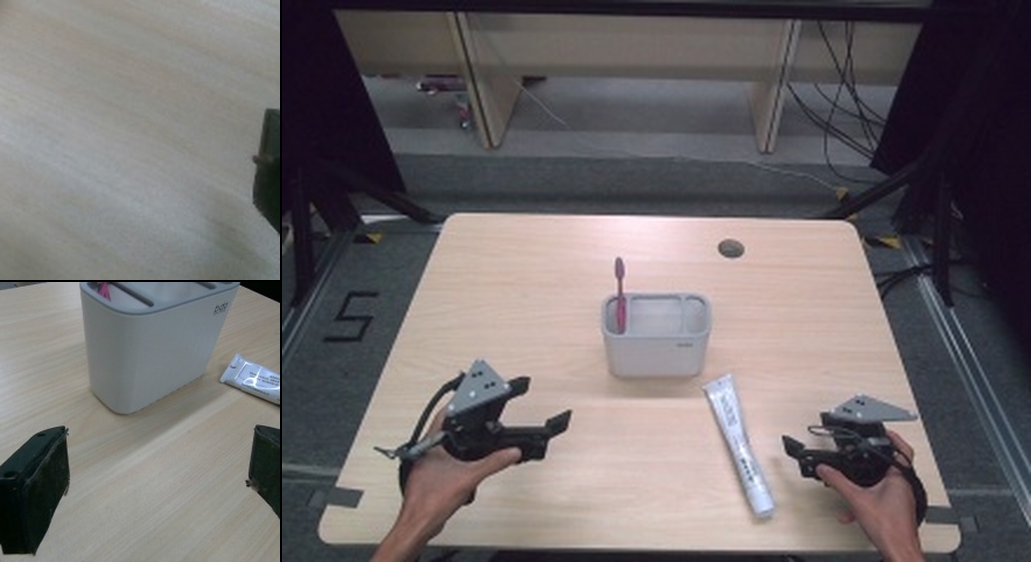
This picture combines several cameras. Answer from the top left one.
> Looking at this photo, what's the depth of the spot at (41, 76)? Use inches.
6
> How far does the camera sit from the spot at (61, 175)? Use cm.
13
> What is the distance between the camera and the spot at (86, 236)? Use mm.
127
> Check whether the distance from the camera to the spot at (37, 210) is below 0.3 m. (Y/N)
Y
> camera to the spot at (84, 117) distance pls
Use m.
0.14
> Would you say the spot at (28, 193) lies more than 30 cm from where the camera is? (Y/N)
N
